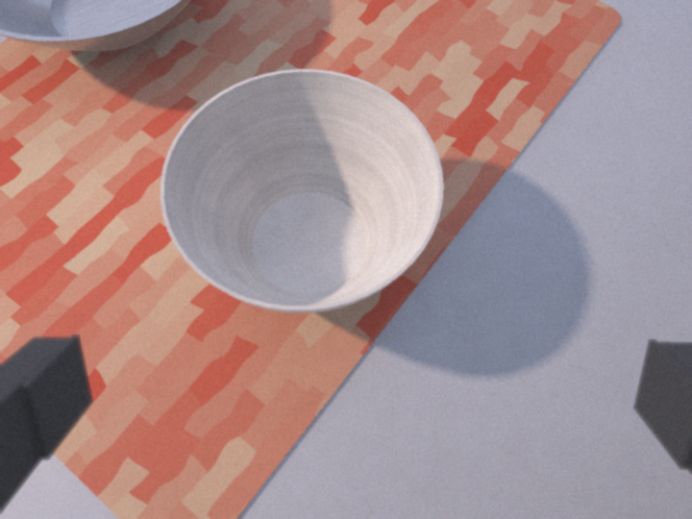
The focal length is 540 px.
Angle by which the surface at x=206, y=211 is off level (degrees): 64°
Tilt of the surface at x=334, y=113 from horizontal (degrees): 67°
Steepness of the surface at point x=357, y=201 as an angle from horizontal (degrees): 58°
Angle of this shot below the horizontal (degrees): 66°
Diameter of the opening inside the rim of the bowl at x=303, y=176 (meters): 0.115 meters
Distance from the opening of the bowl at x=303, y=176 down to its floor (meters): 0.061 meters
